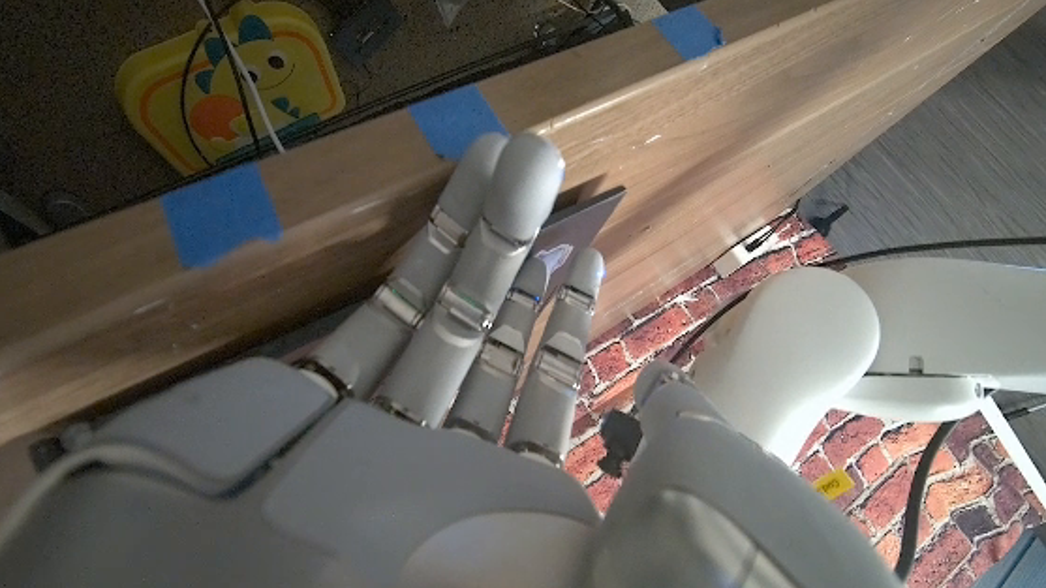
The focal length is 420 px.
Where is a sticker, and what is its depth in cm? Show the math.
Location: (220, 215)
Edge pixels: (206, 180), (232, 248)
Apparent span = sqrt((232 - 206)^2 + (248 - 180)^2) = 73 px
Real span ≈ 1.8 cm
Depth = focal length * real span / apparent span = 420 * 1.8 / 73 = 10.4 cm
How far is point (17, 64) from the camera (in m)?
0.657
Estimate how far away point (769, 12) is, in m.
0.154
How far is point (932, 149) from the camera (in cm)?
149.2
